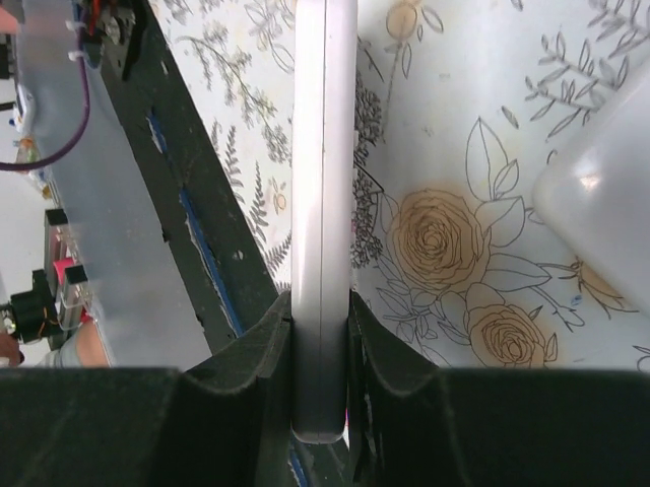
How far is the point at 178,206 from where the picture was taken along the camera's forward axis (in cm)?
30.5

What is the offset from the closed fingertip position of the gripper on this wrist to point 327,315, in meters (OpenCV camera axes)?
(0.002, -0.001, -0.039)

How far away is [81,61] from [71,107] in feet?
0.328

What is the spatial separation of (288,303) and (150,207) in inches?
10.71

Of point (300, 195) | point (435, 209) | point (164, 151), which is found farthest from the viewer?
point (164, 151)

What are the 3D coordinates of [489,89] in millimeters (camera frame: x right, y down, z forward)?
(49, -48, 119)

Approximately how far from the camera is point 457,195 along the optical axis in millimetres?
134

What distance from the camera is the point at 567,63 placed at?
0.103 meters

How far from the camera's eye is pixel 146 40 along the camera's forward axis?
0.961 ft

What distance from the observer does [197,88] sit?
24.7 cm

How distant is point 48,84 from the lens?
0.553 m

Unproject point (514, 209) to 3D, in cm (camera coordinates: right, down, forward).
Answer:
(5.8, -1.2, 12.2)

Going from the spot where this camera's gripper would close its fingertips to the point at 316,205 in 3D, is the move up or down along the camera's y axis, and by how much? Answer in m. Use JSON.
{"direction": "up", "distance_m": 0.030}

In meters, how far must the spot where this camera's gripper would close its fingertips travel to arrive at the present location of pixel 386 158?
0.059

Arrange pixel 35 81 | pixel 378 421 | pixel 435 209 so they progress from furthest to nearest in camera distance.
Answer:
pixel 35 81 → pixel 435 209 → pixel 378 421

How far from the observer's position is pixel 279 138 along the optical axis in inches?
7.77

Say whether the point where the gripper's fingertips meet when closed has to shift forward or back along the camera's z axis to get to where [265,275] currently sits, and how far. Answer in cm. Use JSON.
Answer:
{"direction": "forward", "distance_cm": 8.9}

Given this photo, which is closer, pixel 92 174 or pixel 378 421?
pixel 378 421

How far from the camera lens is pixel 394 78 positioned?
0.143m

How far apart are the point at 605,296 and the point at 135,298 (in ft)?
1.480

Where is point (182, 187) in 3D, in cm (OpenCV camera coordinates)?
(-10.7, -4.6, 29.8)

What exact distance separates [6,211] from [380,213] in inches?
93.62

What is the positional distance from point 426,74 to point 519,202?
0.053 meters

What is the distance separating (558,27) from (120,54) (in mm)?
326

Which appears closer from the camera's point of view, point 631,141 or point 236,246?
point 631,141

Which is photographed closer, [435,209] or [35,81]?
[435,209]

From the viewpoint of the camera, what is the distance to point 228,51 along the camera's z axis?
0.215 m
